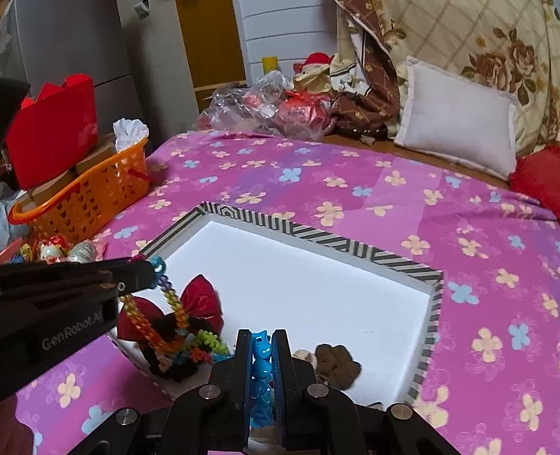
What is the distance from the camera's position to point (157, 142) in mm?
1587

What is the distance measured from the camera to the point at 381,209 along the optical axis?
1.225ft

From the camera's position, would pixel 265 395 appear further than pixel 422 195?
No

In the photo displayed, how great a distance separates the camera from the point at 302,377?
0.078m

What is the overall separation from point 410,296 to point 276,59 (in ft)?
3.563

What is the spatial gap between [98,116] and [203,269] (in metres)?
1.126

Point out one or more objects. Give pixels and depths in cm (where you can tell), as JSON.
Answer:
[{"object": "rainbow bead chain", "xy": [181, 316]}, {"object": "blue bead bracelet", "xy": [262, 366]}, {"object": "bow", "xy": [205, 305], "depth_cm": 25.2}]

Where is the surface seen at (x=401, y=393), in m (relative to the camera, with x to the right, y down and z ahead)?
(0.102, 0.127, 0.170)

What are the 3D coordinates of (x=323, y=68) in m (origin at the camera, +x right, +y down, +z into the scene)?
(0.166, -0.579, 0.845)

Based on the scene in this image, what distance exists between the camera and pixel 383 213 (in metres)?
0.367

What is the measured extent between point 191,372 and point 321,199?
32.5 centimetres

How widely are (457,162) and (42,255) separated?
99.2 centimetres

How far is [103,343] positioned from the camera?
235 millimetres

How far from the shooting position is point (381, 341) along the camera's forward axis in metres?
0.221

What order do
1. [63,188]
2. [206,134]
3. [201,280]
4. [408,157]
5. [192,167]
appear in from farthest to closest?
[206,134], [408,157], [192,167], [63,188], [201,280]

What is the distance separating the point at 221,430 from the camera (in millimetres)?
55

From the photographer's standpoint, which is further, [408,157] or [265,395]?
[408,157]

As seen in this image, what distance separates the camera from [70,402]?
0.560 feet
